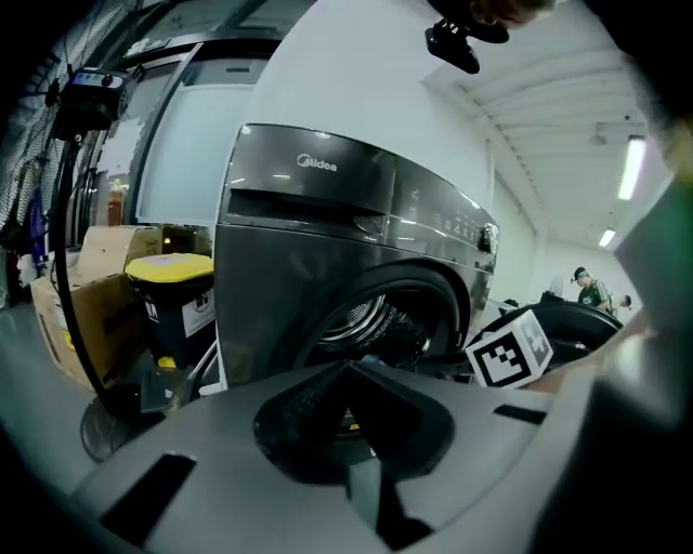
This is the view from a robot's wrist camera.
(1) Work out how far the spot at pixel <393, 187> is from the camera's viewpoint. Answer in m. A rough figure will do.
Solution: I'd estimate 0.19 metres.
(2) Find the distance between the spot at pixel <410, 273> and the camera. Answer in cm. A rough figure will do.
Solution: Roughly 24 centimetres from the viewpoint.
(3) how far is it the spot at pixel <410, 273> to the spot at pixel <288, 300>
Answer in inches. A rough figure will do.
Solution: The distance is about 7 inches.
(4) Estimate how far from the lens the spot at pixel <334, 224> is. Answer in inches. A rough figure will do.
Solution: Maybe 7 inches.
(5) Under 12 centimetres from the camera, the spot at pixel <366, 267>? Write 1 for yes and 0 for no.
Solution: 0
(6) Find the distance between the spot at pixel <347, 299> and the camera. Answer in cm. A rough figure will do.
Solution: About 22 centimetres from the camera.
